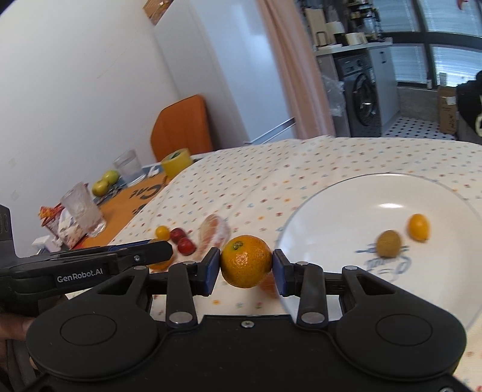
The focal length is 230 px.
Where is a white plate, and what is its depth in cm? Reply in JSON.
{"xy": [331, 211], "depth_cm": 23.4}
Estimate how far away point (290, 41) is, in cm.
92.9
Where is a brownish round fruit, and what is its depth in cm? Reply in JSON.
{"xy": [389, 243], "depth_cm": 17.1}
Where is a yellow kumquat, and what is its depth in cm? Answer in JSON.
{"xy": [419, 227], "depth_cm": 16.8}
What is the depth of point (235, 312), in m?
0.200
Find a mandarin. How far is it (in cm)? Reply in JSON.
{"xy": [246, 261], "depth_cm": 12.2}
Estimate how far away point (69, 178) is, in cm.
98.8
